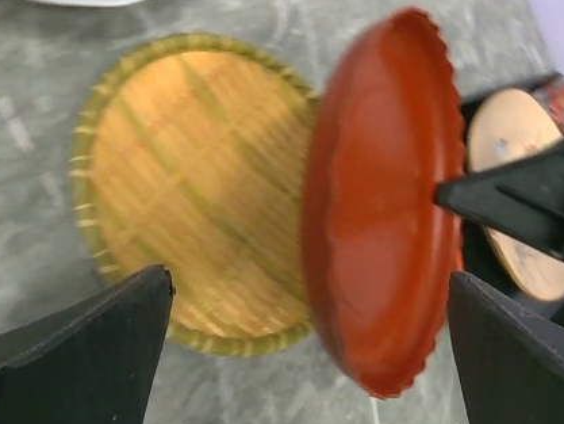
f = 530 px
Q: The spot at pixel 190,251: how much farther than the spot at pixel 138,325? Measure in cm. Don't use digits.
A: Fifteen centimetres
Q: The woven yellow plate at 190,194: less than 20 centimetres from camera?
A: No
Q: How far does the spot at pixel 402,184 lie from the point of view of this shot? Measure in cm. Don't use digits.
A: Twenty-nine centimetres
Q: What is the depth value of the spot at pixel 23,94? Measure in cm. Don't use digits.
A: Twenty-six centimetres
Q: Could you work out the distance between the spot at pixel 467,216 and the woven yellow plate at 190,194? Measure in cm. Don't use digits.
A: Sixteen centimetres
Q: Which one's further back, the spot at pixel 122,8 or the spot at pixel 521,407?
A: The spot at pixel 122,8
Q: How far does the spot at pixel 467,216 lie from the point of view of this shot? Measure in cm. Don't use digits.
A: Thirty centimetres
